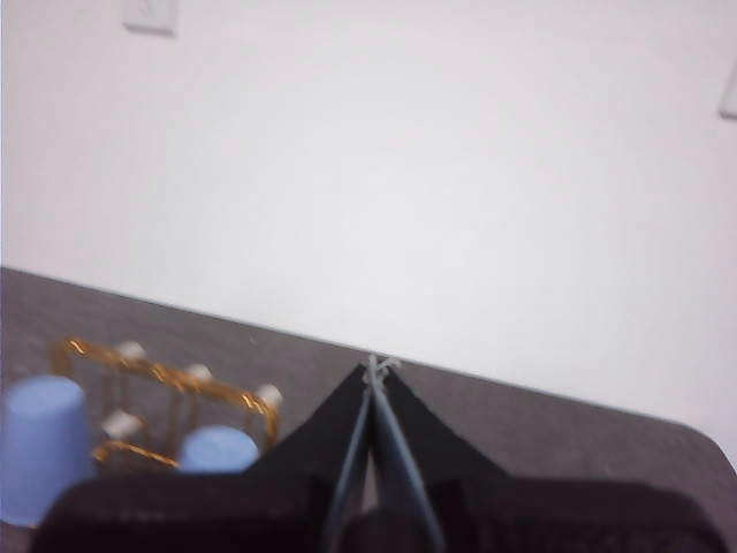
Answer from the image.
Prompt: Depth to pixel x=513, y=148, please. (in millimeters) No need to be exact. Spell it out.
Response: Seven hundred fifty-six millimetres

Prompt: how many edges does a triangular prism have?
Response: nine edges

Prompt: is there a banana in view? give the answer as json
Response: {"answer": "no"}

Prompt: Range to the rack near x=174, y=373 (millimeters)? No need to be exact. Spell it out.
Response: Four hundred seventy-five millimetres

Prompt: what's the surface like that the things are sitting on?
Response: a dark grey tabletop

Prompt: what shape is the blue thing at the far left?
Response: it's roughly a cylinder that narrows a bit toward the top, like an upside-down cup.

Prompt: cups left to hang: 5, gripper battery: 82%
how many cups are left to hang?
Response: 5 cups

